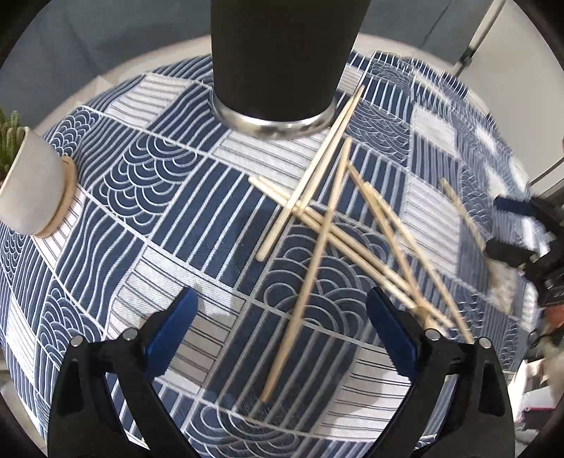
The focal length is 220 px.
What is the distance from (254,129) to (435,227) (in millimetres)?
170

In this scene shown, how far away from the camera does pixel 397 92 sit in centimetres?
21.3

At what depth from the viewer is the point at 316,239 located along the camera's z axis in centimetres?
13.5

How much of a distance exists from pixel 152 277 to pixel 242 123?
0.417 ft

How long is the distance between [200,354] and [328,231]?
0.357 feet

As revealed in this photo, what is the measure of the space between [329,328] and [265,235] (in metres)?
0.069

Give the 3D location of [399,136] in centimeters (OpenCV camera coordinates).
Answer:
(11.9, -9.4, 18.2)

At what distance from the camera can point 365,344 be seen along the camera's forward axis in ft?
0.383

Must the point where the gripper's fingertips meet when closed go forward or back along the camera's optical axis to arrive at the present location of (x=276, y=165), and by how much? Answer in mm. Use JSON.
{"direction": "forward", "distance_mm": 19}

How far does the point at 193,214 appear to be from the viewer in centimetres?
13.0

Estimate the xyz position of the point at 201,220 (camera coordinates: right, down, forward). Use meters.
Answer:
(-0.050, -0.006, 0.130)

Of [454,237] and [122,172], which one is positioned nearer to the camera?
[122,172]

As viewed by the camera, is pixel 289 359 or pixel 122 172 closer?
pixel 289 359

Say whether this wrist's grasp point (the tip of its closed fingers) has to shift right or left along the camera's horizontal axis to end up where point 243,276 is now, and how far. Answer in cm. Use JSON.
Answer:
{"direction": "left", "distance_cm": 2.2}

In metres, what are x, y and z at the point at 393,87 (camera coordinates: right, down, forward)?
(0.150, -0.190, 0.216)

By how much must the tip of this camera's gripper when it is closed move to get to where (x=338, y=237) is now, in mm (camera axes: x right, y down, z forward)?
(37, -30, 7)

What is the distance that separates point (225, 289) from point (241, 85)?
133mm

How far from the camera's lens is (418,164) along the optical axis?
0.568 feet

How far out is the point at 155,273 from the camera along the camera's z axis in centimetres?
11.5

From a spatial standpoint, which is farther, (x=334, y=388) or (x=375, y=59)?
(x=375, y=59)

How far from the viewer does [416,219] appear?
0.152 meters

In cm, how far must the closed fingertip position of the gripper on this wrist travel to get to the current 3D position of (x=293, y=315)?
2.0

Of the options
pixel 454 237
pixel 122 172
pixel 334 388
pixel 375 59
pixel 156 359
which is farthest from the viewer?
pixel 375 59

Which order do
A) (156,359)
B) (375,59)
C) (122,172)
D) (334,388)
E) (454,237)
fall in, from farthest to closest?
(375,59), (454,237), (122,172), (334,388), (156,359)

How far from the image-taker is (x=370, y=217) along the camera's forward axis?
14.6cm

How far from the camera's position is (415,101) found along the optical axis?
21.5cm
